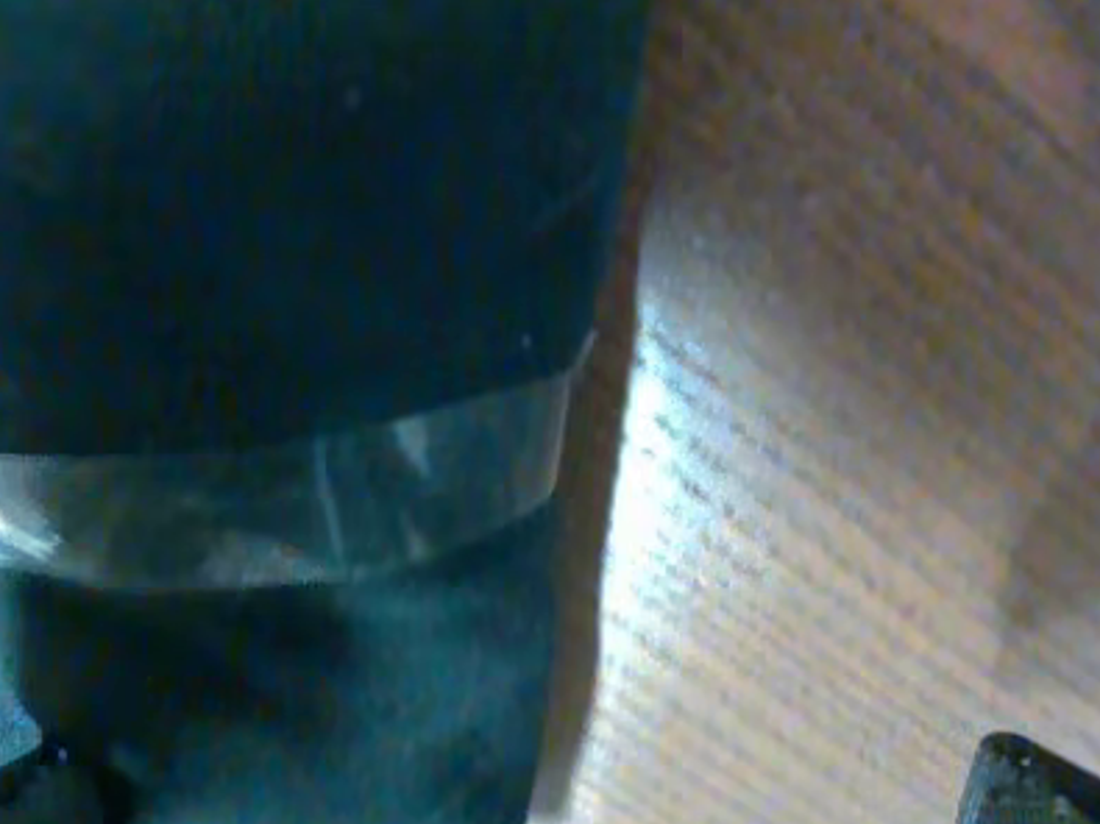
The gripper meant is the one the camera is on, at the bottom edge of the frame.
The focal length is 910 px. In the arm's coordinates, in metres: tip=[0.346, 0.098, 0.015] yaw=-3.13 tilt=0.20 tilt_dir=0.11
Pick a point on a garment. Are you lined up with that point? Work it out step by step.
Garment: at (79, 210)
Spot straight below the gripper: (545, 629)
Offset right in the image ≈ -0.038 m
Offset up in the image ≈ 0.056 m
Image right, in the arm's axes = (cos(yaw), sin(yaw)) = (cos(-3.13), sin(-3.13)) = (-1.000, -0.012)
Image up, in the arm's axes = (-sin(yaw), cos(yaw)) = (0.012, -1.000)
Move = offset right * image right + offset up * image up = -0.038 * (-1.000, -0.012) + 0.056 * (0.012, -1.000) = (0.039, -0.056) m
Target = tip + move = (0.346, 0.098) + (0.039, -0.056) = (0.385, 0.042) m
Distance to move = sqrt(0.039^2 + (-0.056)^2) = 0.068 m
Lined up (within 0.02 m)? 0.068 >= 0.02, so no
